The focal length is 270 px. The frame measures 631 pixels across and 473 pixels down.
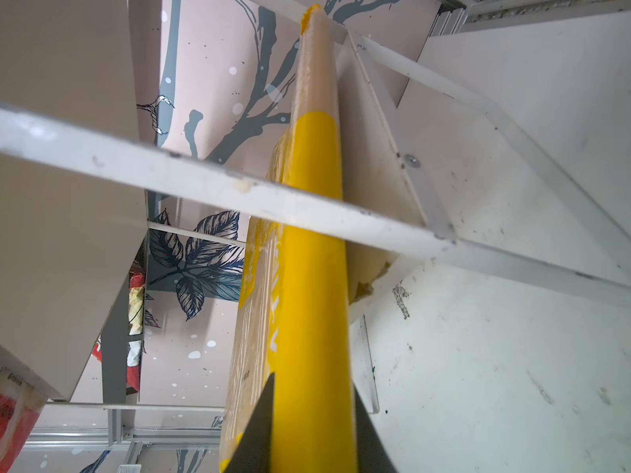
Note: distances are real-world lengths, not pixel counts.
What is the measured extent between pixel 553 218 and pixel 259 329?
23.0 centimetres

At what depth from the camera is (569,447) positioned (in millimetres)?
168

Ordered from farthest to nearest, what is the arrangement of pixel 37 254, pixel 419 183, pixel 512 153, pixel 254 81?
pixel 254 81 > pixel 512 153 > pixel 37 254 > pixel 419 183

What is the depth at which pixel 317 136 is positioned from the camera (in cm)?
10.7

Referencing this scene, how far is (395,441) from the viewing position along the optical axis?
301mm

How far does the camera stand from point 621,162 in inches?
6.67

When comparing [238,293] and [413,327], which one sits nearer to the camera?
[413,327]

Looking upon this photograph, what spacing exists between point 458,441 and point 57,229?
34.2 centimetres

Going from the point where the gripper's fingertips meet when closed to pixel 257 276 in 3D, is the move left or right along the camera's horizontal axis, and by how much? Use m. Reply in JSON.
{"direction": "left", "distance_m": 0.051}

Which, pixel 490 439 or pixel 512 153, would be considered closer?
pixel 490 439

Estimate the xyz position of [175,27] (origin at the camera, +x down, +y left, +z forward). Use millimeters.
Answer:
(-280, 201, 370)

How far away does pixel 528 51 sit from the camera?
0.241 m

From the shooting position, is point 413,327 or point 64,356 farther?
point 413,327

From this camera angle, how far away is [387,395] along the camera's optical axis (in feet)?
1.072

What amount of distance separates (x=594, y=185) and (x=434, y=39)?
0.996 feet

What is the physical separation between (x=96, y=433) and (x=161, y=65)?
96.8cm

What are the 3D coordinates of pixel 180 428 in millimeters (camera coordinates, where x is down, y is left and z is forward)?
(584, 442, 862)

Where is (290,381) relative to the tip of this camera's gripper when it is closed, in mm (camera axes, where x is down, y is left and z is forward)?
(-16, 3, -30)

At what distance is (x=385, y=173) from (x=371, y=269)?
3.9 cm

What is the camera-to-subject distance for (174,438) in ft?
2.753

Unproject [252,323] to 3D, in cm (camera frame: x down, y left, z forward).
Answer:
(7.0, 5.5, 22.9)

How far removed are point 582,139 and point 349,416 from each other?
24.4 cm

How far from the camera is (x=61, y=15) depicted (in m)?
0.137

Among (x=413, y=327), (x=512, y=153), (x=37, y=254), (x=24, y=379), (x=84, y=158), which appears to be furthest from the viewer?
(x=413, y=327)

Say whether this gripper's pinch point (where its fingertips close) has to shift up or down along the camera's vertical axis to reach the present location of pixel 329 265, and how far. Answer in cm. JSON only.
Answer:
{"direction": "up", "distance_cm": 4.1}

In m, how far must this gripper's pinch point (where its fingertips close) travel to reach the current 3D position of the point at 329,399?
0.036

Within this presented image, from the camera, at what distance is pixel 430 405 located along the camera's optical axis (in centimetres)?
26.8
